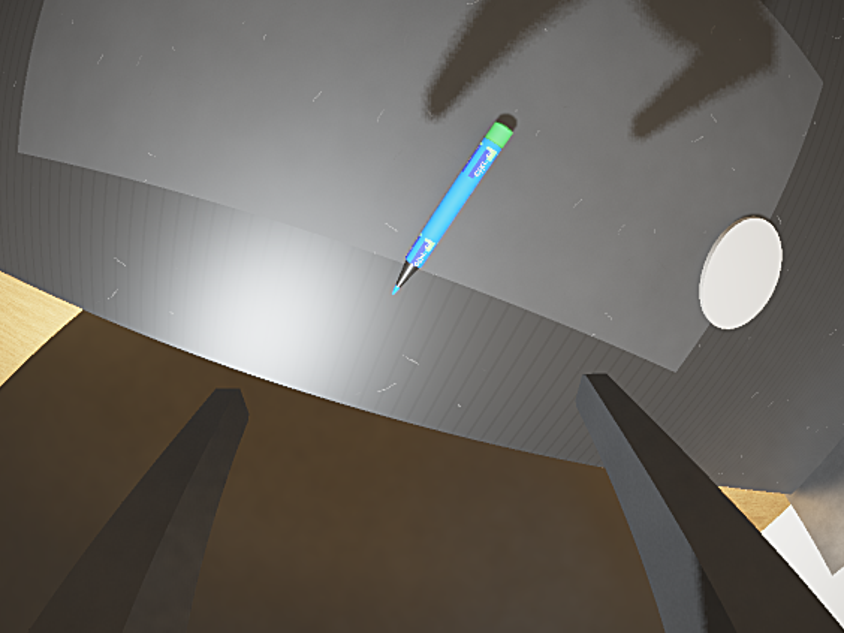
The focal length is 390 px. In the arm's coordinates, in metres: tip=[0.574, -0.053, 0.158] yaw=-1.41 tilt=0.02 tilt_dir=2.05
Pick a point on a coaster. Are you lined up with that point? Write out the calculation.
Coaster: at (739, 273)
Where the gripper would land: (410, 259)
Gap right in the image ~ 0.242 m
Gap up in the image ~ -0.006 m
Image right, in the arm's axes = (cos(yaw), sin(yaw)) = (cos(-1.41), sin(-1.41)) = (0.160, -0.987)
Image up, in the arm's axes = (-sin(yaw), cos(yaw)) = (0.987, 0.160)
Move = gap right * image right + gap up * image up = 0.242 * (0.160, -0.987) + (-0.006) * (0.987, 0.160) = (0.033, -0.240) m
New position = tip + move = (0.574, -0.053) + (0.033, -0.240) = (0.607, -0.293) m
Distance to move = sqrt(0.033**2 + (-0.240)**2) = 0.242 m
Lined up (within 0.02 m)? 0.242 >= 0.02, so no
